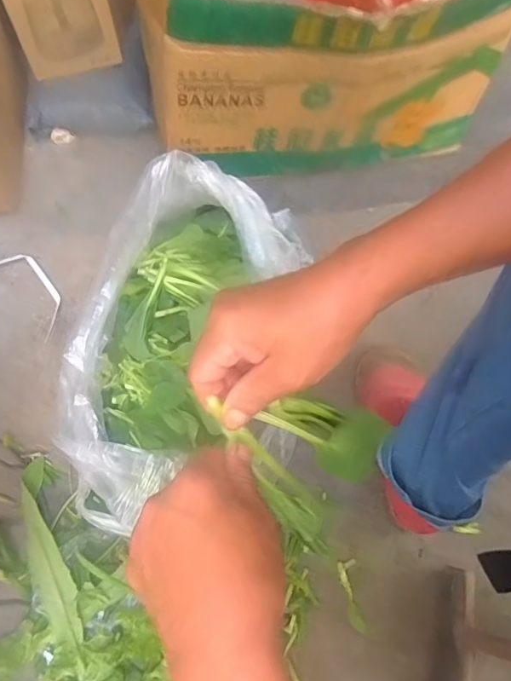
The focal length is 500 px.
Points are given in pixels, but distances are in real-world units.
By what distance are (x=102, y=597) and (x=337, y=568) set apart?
27.9 cm

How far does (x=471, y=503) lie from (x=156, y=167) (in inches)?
19.43

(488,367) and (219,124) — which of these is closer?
(488,367)

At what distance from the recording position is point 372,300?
0.874 feet

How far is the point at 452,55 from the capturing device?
64.7cm

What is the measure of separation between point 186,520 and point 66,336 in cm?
49.6

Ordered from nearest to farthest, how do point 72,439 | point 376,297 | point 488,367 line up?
1. point 376,297
2. point 488,367
3. point 72,439

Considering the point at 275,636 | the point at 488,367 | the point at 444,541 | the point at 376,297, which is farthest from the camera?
the point at 444,541

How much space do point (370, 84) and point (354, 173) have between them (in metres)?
0.17

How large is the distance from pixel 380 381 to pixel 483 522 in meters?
0.21

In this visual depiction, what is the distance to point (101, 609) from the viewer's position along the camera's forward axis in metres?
0.52

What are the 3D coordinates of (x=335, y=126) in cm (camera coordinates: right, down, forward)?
(9.7, -27.2, 69.8)

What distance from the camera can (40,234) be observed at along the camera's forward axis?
71.8 cm

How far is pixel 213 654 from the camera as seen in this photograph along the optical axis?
0.20 m

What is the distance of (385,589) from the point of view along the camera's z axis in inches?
23.22

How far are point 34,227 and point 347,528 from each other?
604mm

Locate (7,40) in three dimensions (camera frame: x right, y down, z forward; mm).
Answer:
(-361, -429, 725)

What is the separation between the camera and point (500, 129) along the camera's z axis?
37.88 inches

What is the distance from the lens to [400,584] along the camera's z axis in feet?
1.95

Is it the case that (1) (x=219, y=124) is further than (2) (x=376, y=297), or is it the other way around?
(1) (x=219, y=124)

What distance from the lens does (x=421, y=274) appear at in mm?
267

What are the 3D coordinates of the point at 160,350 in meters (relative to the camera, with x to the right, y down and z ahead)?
(-0.115, 0.014, 0.584)

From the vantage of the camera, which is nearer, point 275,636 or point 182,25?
point 275,636
